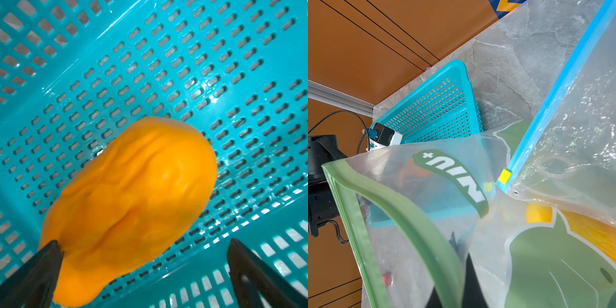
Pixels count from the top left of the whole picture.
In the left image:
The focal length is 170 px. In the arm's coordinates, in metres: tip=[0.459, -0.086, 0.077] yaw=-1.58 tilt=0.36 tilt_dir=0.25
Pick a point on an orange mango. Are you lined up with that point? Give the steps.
Orange mango: at (131, 208)
Spot straight below the gripper: (145, 248)
Offset right in the picture ≈ -0.006 m
Offset up in the picture ≈ 0.024 m
Picture right, in the arm's axes = (cos(yaw), sin(yaw)) = (cos(-1.58), sin(-1.58)) = (-0.009, -1.000)
Picture up, in the arm's axes = (-sin(yaw), cos(yaw)) = (1.000, -0.009)
Move = offset right × picture right + offset up × picture up = -0.006 × (-0.009, -1.000) + 0.024 × (1.000, -0.009) = (0.024, 0.006) m
New position = tip + move = (0.459, -0.086) + (0.024, 0.006) = (0.483, -0.080) m
Length of the move = √(0.024² + 0.006²) = 0.025 m
Lined up (within 0.02 m)? 0.025 ≥ 0.02, so no
